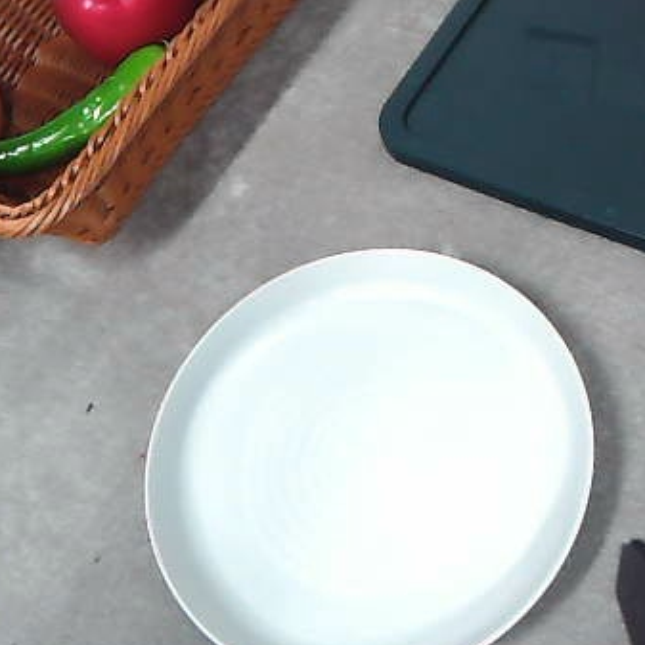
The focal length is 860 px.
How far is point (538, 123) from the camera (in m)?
0.40
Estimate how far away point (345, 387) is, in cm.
37.8
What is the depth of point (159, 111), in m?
0.45
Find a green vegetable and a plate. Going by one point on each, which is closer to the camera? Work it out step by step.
Green vegetable: pixel (62, 136), depth ≈ 46.5 cm
Plate: pixel (368, 471), depth ≈ 35.8 cm
Compare the depths: 35.8 < 46.5
Closer: plate
